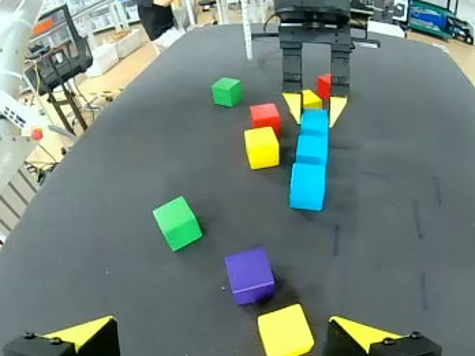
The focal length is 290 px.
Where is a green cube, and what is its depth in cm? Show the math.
Pixel: (179, 227)
Edges: (168, 204), (187, 243)
Apparent span = sqrt((187 - 168)**2 + (243 - 204)**2) = 43 px
Real span ~ 3.8 cm
Distance from the camera = focal length * real span / apparent span = 290 * 3.8 / 43 = 25.6 cm
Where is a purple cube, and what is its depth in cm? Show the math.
Pixel: (253, 284)
Edges: (244, 251), (256, 300)
Apparent span = sqrt((256 - 244)**2 + (300 - 251)**2) = 50 px
Real span ~ 3.7 cm
Distance from the camera = focal length * real span / apparent span = 290 * 3.7 / 50 = 21.5 cm
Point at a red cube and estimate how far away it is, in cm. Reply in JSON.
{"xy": [265, 115], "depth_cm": 30.9}
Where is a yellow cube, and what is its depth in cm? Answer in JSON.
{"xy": [285, 333], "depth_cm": 17.1}
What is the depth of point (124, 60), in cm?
267.6
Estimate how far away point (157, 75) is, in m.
0.49
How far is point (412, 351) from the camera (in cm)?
6.2
